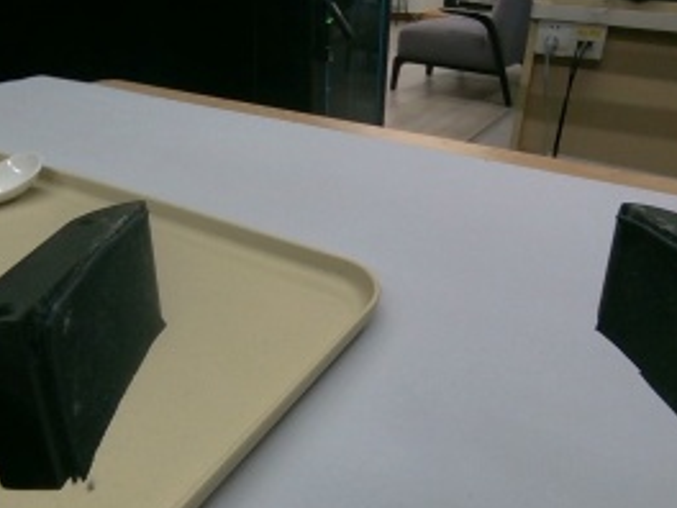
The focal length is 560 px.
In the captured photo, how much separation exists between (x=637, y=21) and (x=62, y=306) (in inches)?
55.90

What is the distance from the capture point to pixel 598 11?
122.4 cm

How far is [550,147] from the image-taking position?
141.0cm

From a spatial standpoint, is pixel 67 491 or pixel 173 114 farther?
pixel 173 114

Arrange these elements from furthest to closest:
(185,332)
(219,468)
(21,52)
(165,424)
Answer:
(21,52), (185,332), (165,424), (219,468)

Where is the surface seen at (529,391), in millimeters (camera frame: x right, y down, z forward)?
(81, 58, 233)

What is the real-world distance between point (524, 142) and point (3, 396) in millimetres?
1496

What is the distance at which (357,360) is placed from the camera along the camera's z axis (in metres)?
0.251

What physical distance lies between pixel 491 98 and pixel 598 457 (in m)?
3.138

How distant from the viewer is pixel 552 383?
9.33 inches

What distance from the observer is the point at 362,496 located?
0.624 ft

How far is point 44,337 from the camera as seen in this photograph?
68 mm

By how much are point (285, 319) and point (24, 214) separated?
0.212 m

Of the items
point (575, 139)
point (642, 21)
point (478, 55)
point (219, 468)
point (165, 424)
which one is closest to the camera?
point (219, 468)

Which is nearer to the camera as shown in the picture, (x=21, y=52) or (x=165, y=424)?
(x=165, y=424)

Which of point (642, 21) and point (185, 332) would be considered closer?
point (185, 332)

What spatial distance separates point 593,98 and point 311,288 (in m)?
1.250

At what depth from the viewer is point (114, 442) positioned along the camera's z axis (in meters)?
0.208

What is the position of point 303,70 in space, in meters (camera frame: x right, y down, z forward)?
(-0.091, -0.490, 1.489)

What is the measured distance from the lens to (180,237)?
341mm

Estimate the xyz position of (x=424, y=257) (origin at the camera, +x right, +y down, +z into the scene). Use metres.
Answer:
(0.052, 0.002, 0.333)

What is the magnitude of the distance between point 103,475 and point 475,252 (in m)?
0.231

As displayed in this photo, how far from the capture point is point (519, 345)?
26.0cm
